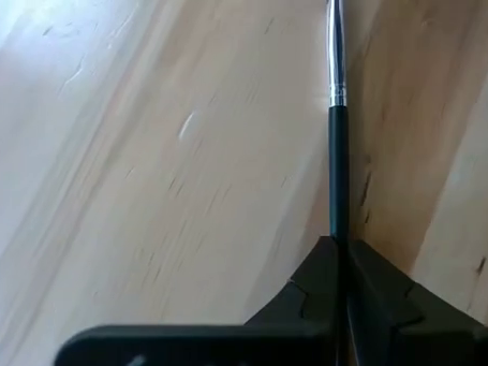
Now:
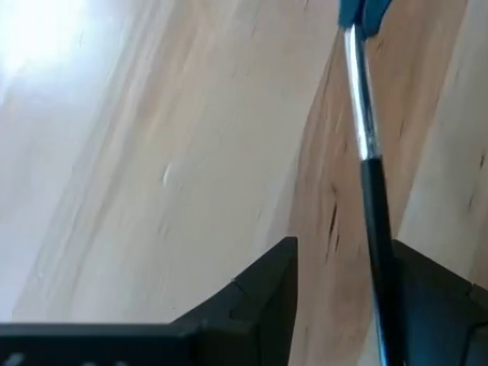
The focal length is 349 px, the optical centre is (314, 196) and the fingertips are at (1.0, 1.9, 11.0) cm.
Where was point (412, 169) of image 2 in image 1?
[454, 144]
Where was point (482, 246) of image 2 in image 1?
out of view
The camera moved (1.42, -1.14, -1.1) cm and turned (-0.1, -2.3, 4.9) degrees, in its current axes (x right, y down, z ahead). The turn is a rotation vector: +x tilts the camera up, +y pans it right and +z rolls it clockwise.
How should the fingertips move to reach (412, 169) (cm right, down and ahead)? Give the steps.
In image 1: (454, 144)
Lens distortion: small
Corrected for the turn = (454, 144) rotated by (0.1, 2.3, -4.9) degrees = (465, 130)
Shift in x = 465 - 412 = 53 px
Pixels from centre = 465 - 314 = 151 px
Depth = (focal length × move right - pixels from centre × move ahead) / shift = (349 × 1.42 - 151 × (-1.1)) / 53 = (495.58 - (-166.1)) / 53 = 661.68 / 53 = 12.5 cm
Right of the camera = (x - centre x) × depth / focal length = (412 - 314) × 12.5 / 349 = 3.5 cm
Down from the camera = (y - centre y) × depth / focal length = (169 - 196) × 12.5 / 349 = -1.0 cm
From the fingertips = (right, down, depth) - fingertips = (3.5, -1.0, 12.5) - (1.0, 1.9, 11.0) = (2.5, -2.9, 1.5) cm
Between the fingers? no
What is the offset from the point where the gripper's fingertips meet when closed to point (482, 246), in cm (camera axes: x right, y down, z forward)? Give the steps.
In image 1: out of view, so can't triangulate
Estimated depth ≈ 11.6 cm
Right of the camera = (x - centre x) × depth / focal length = (482 - 314) × 11.6 / 349 = 5.6 cm
Down from the camera = (y - centre y) × depth / focal length = (246 - 196) × 11.6 / 349 = 1.7 cm
From the fingertips = (right, down, depth) - fingertips = (5.6, 1.7, 11.6) - (1.0, 1.9, 11.0) = (4.6, -0.2, 0.6) cm
Between the fingers? maybe
